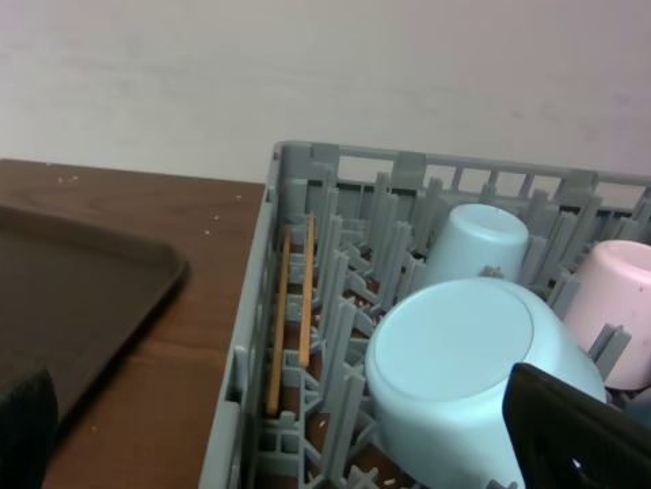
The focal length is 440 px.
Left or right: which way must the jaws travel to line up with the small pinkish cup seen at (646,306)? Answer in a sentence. Horizontally, the small pinkish cup seen at (646,306) is offset from the gripper to the right.
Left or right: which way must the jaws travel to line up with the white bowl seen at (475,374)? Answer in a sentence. Horizontally, the white bowl seen at (475,374) is offset from the gripper to the right.
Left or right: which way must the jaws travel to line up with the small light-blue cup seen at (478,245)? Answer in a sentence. Horizontally, the small light-blue cup seen at (478,245) is offset from the gripper to the right.
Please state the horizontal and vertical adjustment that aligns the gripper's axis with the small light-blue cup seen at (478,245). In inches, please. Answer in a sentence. It's 5.4 in right and 2.3 in down in the gripper's frame.
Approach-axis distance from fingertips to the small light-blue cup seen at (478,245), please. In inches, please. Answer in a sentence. Along the gripper's pointing direction, the small light-blue cup seen at (478,245) lies ahead of the fingertips by 8.2 in.
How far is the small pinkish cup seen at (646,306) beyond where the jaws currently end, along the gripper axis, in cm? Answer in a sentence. To be level with the small pinkish cup seen at (646,306), the gripper must still advance 16.4 cm.
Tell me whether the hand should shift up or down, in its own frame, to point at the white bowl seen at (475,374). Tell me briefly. It's down.
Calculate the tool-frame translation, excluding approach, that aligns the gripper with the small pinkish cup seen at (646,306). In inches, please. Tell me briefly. The gripper should go 9.1 in right and 3.1 in down.
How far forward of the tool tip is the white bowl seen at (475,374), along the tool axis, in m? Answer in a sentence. The fingertips would come level with the white bowl seen at (475,374) after a forward move of 0.089 m.
